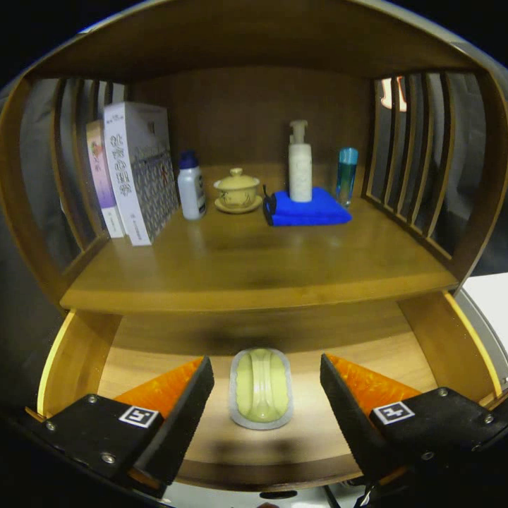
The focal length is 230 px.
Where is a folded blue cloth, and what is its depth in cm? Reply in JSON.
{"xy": [310, 209], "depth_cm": 36.3}
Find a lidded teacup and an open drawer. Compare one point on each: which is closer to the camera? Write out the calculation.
Lidded teacup: pixel (237, 189), depth ≈ 35.6 cm
Open drawer: pixel (440, 339), depth ≈ 23.3 cm
Compare the depths: 23.3 < 35.6
Closer to the camera: open drawer
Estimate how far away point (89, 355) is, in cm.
22.7
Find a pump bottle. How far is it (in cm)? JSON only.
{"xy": [300, 164], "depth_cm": 37.1}
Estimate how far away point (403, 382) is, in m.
0.233
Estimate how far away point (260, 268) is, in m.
0.270
